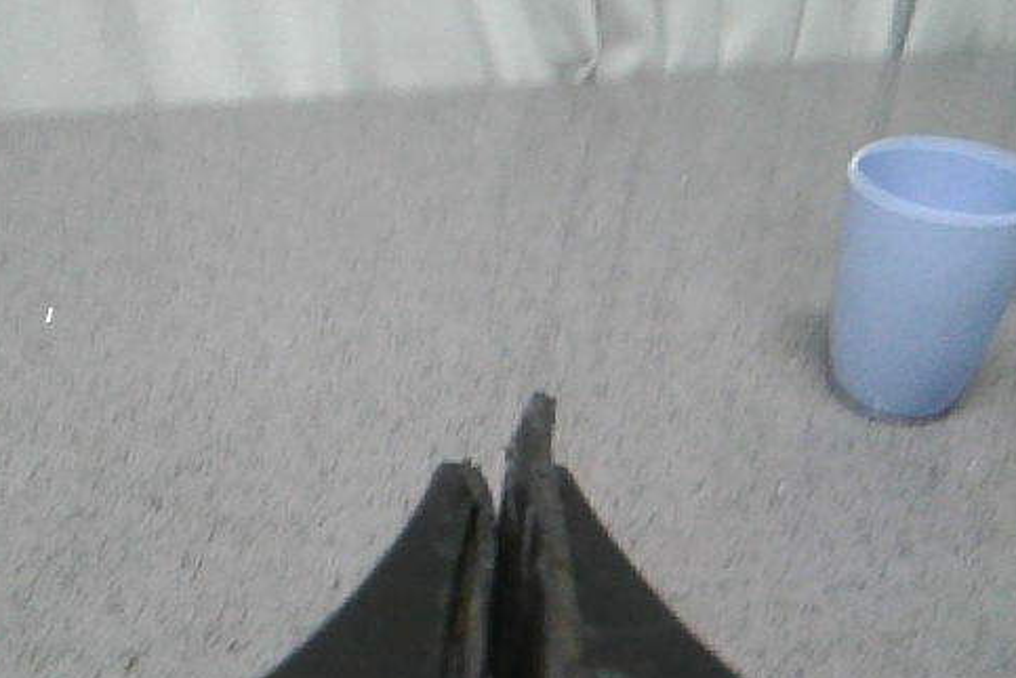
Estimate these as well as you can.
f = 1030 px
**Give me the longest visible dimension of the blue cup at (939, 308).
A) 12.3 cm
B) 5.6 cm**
A) 12.3 cm

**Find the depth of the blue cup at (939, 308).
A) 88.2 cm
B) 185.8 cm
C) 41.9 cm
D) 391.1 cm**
C) 41.9 cm

